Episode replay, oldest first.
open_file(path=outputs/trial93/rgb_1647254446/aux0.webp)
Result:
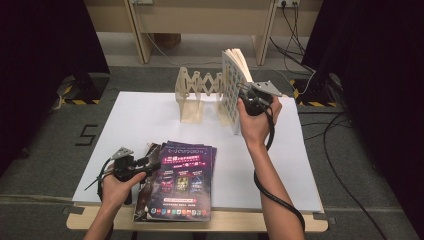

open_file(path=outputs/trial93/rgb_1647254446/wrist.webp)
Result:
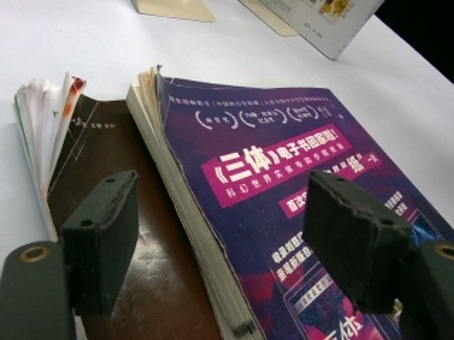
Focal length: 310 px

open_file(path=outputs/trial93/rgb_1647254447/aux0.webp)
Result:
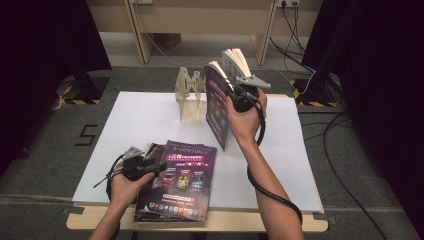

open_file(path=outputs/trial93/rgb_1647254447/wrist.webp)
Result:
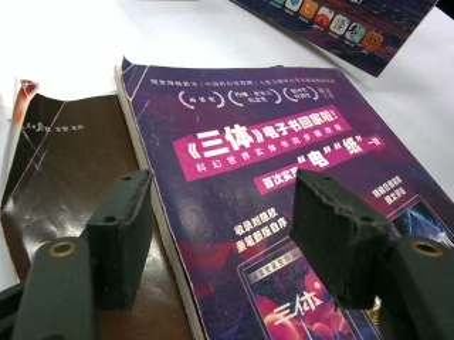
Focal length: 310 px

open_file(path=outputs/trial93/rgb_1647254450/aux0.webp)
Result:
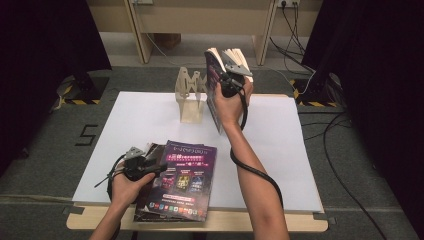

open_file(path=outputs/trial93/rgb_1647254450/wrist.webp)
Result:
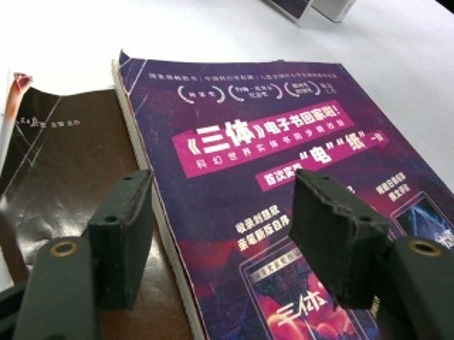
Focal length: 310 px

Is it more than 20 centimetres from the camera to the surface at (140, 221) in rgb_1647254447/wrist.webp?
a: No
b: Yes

a

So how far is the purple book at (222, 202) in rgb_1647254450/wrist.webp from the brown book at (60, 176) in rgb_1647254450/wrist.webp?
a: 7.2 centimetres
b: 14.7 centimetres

a

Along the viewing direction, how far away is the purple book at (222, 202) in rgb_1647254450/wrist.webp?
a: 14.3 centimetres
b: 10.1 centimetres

a

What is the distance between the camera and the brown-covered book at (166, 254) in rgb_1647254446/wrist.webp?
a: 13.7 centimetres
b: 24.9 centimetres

a

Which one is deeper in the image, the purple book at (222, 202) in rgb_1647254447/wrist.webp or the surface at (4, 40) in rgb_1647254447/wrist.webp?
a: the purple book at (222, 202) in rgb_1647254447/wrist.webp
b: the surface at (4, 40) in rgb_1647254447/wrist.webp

b

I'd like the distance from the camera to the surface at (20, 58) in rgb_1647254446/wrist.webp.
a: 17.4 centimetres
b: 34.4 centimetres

a

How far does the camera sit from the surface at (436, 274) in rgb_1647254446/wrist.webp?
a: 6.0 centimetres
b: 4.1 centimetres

a

